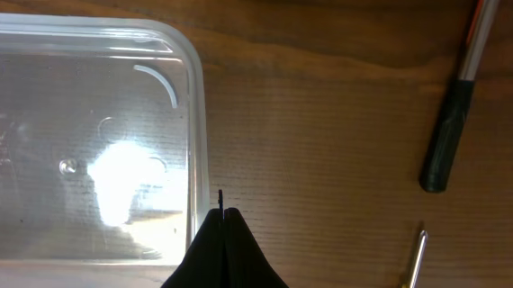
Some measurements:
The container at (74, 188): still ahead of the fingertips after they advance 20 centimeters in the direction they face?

no

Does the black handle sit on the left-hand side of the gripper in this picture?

no

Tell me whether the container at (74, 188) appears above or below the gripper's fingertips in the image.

above

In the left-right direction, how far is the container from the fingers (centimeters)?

10.9 centimeters to the left

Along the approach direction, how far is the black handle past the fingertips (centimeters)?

11.0 centimeters

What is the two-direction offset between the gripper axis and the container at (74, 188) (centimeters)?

10.9 centimeters to the left, 6.0 centimeters down

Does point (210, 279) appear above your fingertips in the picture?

no

